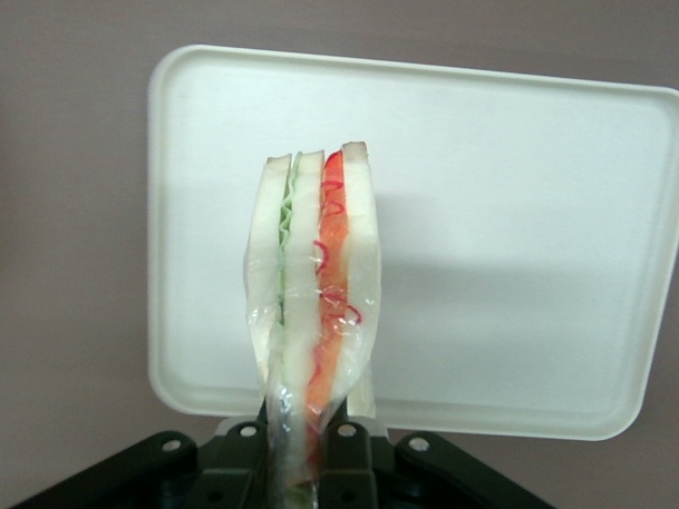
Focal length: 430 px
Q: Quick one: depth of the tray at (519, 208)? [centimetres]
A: About 31.3 centimetres from the camera.
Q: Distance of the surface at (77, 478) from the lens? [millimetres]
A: Approximately 96 millimetres.
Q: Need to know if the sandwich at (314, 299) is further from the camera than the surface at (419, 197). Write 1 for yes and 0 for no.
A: 0
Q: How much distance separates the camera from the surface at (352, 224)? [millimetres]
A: 169 millimetres or so.
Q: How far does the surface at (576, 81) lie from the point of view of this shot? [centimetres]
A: The surface at (576, 81) sits about 29.5 centimetres away.
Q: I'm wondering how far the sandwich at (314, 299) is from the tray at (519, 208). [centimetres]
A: About 21.4 centimetres apart.
